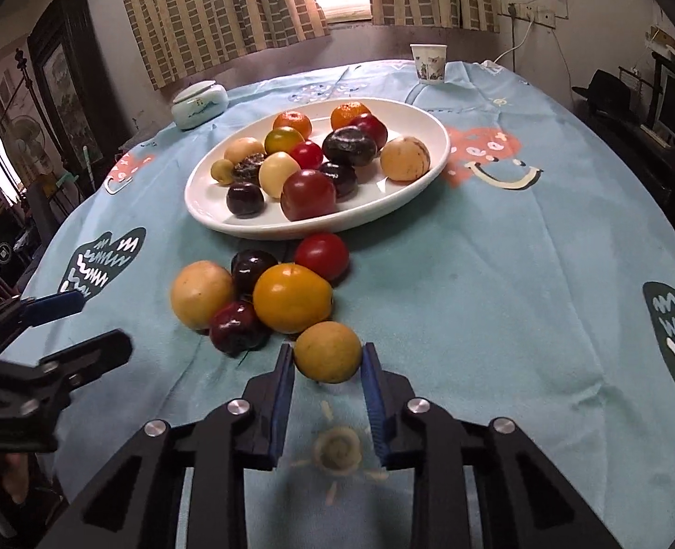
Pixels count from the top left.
Question: Work out how far the spot at (297, 256) is from the camera's viewpoint.
[A] 31.6 centimetres [B] 9.1 centimetres [C] 17.0 centimetres
Answer: C

Question: Could you estimate how far the spot at (536, 89) is from the camera?
[A] 36.1 centimetres [B] 74.2 centimetres [C] 17.5 centimetres [D] 152.7 centimetres
Answer: A

Question: Estimate the true distance between the spot at (159, 330) and the spot at (536, 89).
[A] 67.2 centimetres [B] 36.8 centimetres [C] 11.0 centimetres [D] 20.1 centimetres
Answer: A

Question: Depth-wise, which is further back, the spot at (400, 449) or the spot at (179, 297)?
[A] the spot at (179, 297) [B] the spot at (400, 449)
Answer: A

Question: Find the real distance, not the image one, between the spot at (179, 297) and the spot at (411, 297).
[A] 13.9 centimetres [B] 19.9 centimetres
Answer: A

Question: Roughly how far is the spot at (400, 449) from the spot at (297, 256) in the actual scene?
[A] 6.1 centimetres [B] 2.9 centimetres [C] 12.7 centimetres
Answer: C

Question: What distance is the spot at (159, 330) from the camera at?
[A] 17.5 centimetres [B] 8.1 centimetres
Answer: A

Question: Estimate depth: the spot at (411, 297).
[A] 10.6 centimetres [B] 16.3 centimetres
Answer: B

